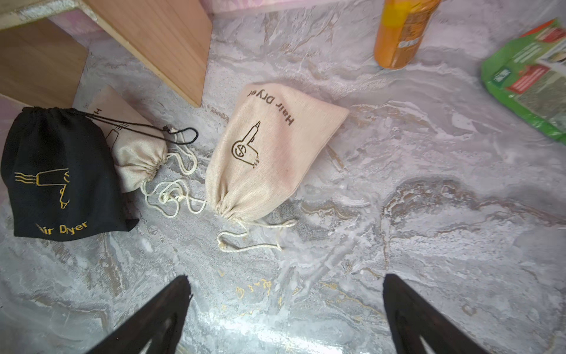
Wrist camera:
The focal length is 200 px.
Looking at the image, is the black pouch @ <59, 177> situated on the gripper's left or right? left
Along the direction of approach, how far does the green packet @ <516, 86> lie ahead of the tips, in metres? 0.239 metres
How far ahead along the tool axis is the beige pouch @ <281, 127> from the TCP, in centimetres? 21.9 centimetres
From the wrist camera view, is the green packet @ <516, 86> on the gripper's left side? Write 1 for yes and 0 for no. 0
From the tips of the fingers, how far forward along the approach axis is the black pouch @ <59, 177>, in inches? 8.6 inches
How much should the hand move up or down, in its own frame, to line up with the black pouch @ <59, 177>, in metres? down 0.061 metres
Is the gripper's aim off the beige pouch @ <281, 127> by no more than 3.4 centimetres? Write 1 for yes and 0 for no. 1
